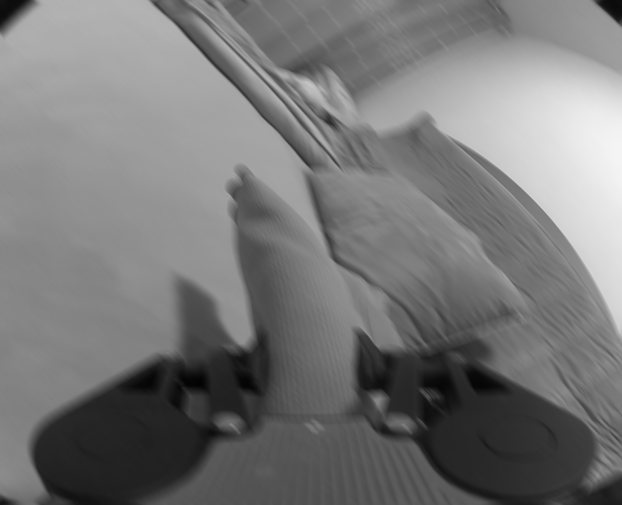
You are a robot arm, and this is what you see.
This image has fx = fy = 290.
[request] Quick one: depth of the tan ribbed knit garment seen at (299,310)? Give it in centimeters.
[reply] 12.9
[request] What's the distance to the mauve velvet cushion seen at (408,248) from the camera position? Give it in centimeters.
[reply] 58.3
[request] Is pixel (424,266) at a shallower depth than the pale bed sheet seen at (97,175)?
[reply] no
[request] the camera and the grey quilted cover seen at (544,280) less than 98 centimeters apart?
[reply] yes
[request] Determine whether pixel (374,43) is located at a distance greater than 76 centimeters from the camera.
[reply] yes
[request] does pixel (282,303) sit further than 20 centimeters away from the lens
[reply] no
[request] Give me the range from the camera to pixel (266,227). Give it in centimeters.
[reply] 17.5
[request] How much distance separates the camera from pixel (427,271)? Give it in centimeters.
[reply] 54.1
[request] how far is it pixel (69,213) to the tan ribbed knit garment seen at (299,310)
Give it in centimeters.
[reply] 20.1
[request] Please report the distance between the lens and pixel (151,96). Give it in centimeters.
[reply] 32.4
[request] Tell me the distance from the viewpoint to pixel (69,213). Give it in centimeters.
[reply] 16.5
